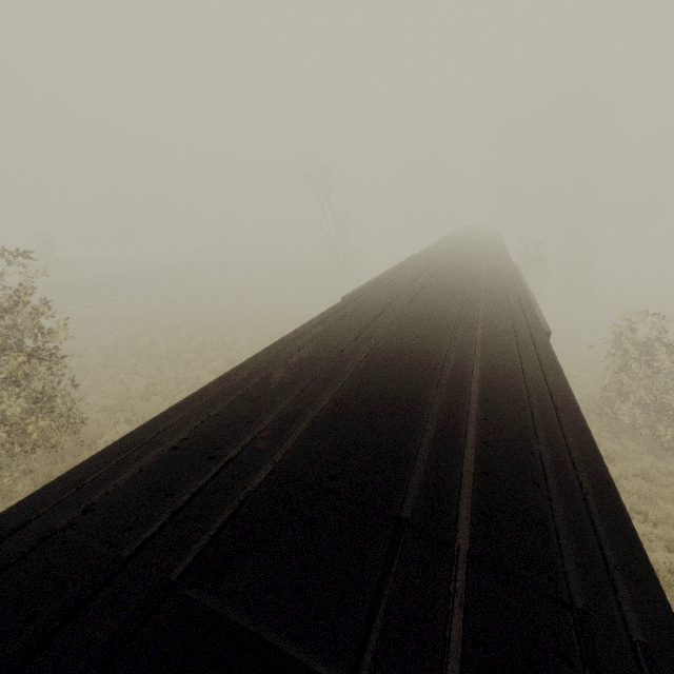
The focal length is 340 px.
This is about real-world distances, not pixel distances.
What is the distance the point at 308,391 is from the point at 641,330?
2716 centimetres

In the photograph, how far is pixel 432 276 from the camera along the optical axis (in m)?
7.88

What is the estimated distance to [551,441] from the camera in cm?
271

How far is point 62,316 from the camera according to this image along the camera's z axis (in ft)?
62.6

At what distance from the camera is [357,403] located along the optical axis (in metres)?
2.76

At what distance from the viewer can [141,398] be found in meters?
12.6

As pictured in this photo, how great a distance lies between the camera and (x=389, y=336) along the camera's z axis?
13.8 feet

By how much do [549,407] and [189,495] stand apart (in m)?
3.16

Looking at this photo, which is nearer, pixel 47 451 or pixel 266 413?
pixel 266 413

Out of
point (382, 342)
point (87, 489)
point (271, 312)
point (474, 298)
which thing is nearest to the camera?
point (87, 489)

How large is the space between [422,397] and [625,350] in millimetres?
12321

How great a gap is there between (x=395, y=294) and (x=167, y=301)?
19604mm

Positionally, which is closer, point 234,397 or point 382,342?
point 234,397

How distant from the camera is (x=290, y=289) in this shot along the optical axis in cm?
2714

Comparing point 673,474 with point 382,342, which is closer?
point 382,342

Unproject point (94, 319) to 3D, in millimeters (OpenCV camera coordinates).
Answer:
(-13427, -961, 18641)

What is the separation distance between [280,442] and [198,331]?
1692 cm

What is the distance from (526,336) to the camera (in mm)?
4973

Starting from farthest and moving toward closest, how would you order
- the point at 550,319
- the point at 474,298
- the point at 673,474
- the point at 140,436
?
1. the point at 550,319
2. the point at 673,474
3. the point at 474,298
4. the point at 140,436
